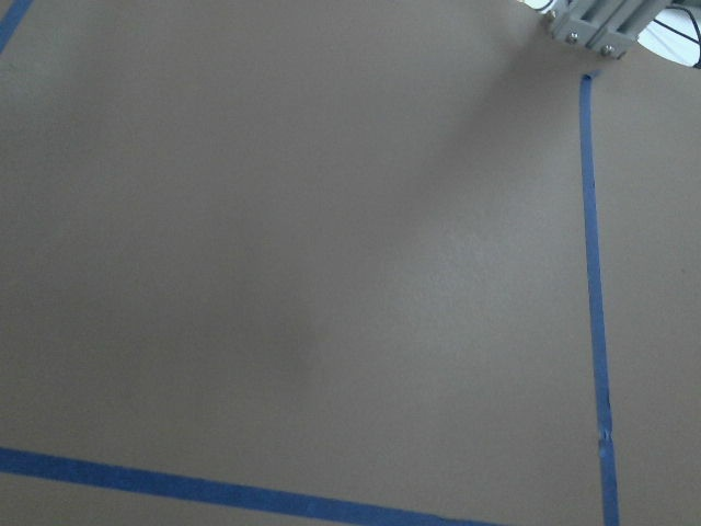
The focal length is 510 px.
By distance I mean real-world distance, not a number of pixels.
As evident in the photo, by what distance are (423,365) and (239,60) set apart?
0.683ft

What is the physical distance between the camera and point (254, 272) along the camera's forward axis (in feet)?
0.870

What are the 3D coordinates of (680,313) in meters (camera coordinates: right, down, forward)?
(0.213, 0.031, 0.329)

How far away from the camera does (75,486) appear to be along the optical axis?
0.215 m

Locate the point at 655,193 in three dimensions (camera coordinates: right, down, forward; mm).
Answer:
(215, -51, 360)

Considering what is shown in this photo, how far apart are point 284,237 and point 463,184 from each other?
0.394 ft

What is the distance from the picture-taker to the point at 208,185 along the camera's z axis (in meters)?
0.275

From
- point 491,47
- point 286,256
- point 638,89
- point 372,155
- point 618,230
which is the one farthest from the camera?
point 638,89

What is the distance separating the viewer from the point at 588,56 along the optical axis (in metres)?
0.388

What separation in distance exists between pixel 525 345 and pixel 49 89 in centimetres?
29.4

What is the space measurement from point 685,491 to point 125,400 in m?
0.299

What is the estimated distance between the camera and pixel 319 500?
0.770 ft

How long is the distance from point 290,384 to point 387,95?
0.191 m

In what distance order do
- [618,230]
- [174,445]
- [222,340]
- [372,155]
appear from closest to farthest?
1. [174,445]
2. [222,340]
3. [372,155]
4. [618,230]

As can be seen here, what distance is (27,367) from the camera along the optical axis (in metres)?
0.224

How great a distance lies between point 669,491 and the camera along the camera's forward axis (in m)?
0.279

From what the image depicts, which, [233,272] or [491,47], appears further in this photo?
[491,47]

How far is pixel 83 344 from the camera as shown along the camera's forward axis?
9.19 inches

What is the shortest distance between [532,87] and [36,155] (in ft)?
1.032

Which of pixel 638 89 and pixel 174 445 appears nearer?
pixel 174 445

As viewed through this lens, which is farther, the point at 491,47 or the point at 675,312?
the point at 491,47

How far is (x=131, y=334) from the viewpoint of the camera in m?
0.240

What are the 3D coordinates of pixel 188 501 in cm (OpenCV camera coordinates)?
(-7.0, 10.2, 22.1)
